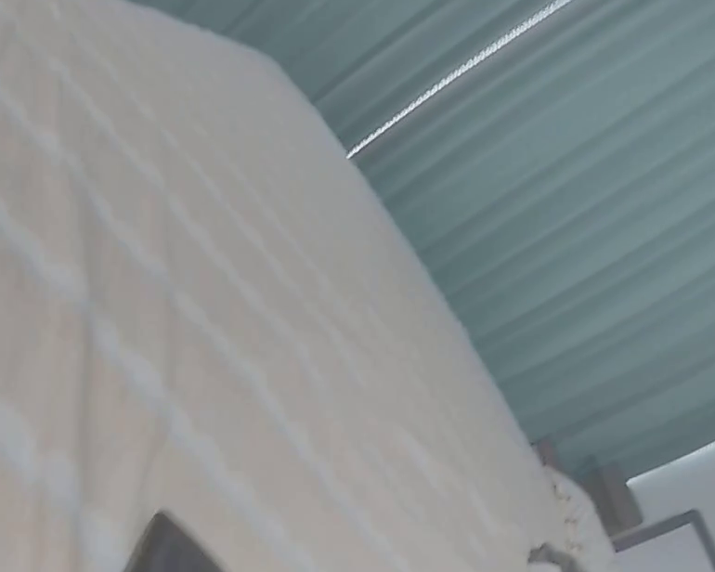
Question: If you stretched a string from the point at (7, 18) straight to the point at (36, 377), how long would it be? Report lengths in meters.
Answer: approx. 0.308 meters

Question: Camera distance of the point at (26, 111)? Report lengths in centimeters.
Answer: approx. 24.5 centimeters

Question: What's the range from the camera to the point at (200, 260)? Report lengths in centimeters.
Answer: approx. 32.4 centimeters

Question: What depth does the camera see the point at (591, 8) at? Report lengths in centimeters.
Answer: approx. 137.7 centimeters

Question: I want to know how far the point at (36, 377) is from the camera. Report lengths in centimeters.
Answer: approx. 15.7 centimeters

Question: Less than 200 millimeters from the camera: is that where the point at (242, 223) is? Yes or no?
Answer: no

